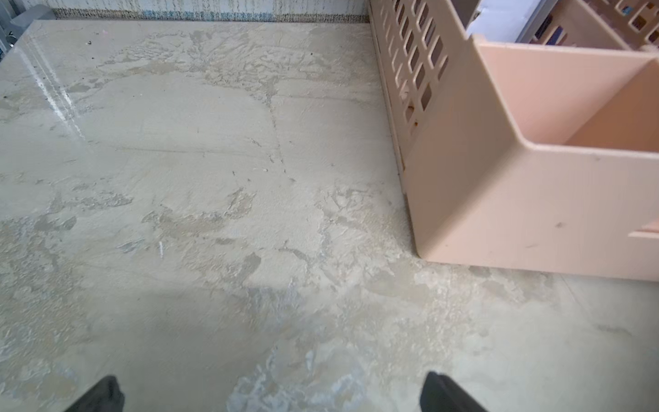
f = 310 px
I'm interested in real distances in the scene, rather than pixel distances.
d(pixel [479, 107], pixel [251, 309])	14.3 cm
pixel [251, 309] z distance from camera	16.4 cm
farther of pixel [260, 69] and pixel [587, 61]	pixel [260, 69]
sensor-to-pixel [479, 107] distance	14.9 cm
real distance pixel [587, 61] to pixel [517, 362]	14.0 cm
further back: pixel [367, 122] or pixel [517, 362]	pixel [367, 122]
